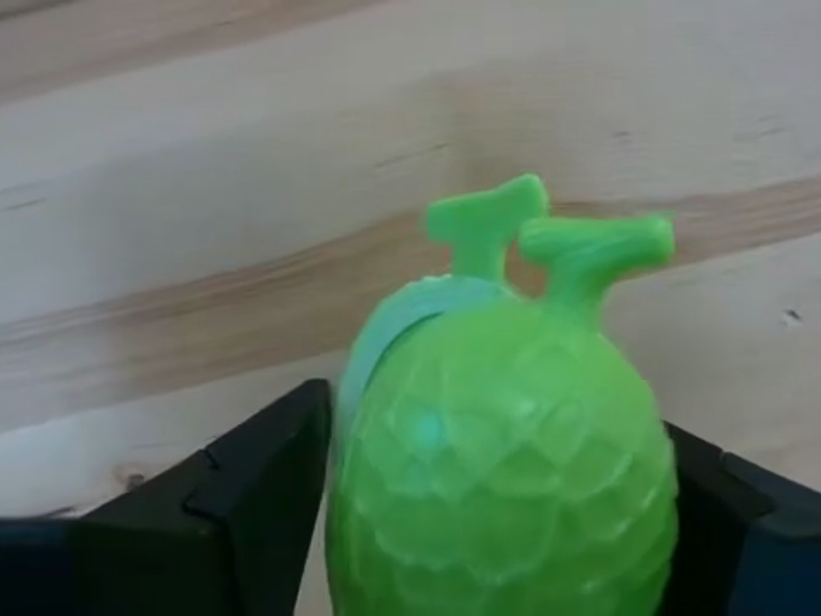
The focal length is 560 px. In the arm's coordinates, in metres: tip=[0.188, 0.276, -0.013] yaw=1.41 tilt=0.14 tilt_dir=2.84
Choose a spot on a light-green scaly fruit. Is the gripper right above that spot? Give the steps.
Light-green scaly fruit: at (505, 462)
Where the gripper would land: (457, 410)
Offset right in the picture ≈ 0.000 m
Offset up in the picture ≈ 0.012 m (as if seen from straight overhead; perspective puts the point's pixel below the landing spot)
Picture right, in the arm's axes = (cos(yaw), sin(yaw)) = (cos(1.41), sin(1.41)) = (0.160, 0.987)
Picture up, in the arm's axes = (-sin(yaw), cos(yaw)) = (-0.987, 0.160)
Move = offset right × picture right + offset up × picture up = 0.000 × (0.160, 0.987) + 0.012 × (-0.987, 0.160) = (-0.012, 0.002) m
Goal = tip + move = (0.188, 0.276) + (-0.012, 0.002) = (0.176, 0.278) m
Length of the move = √((-0.012)² + 0.002²) = 0.012 m
Lined up (within 0.02 m)? 0.012 < 0.02, so yes
